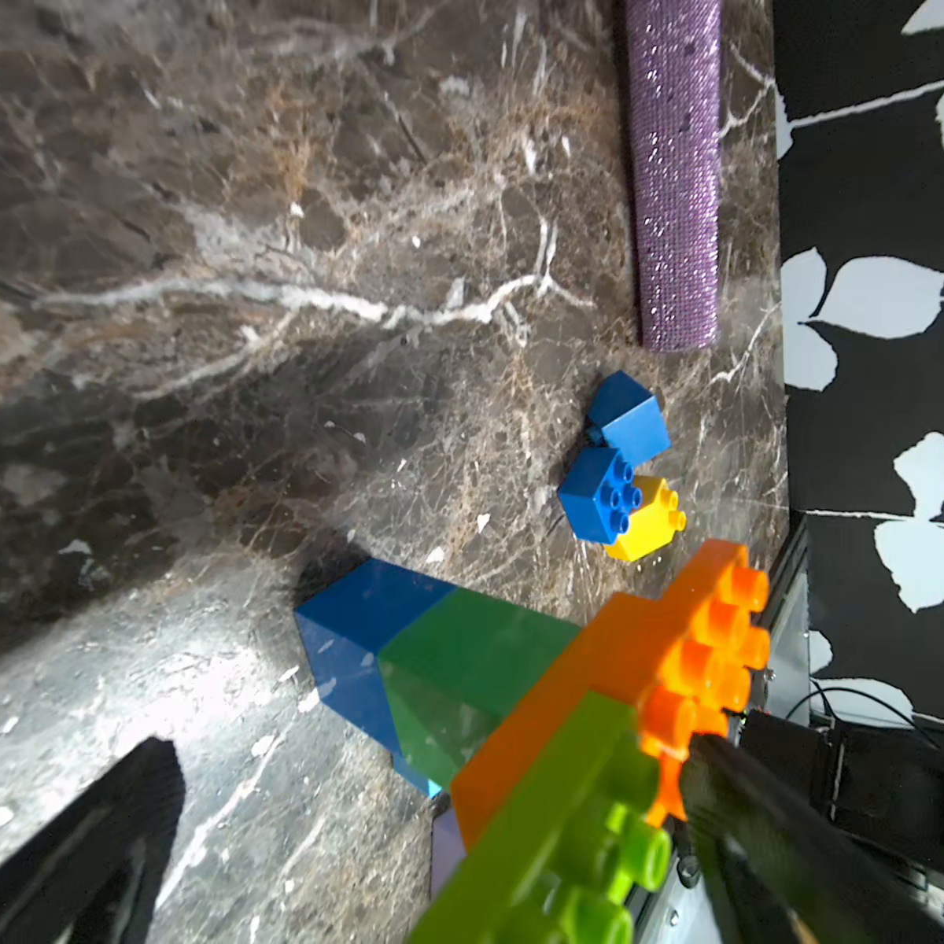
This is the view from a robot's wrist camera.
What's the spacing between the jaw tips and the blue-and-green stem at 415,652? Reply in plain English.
Measured from the fingertips, the blue-and-green stem at 415,652 is 1.3 inches away.
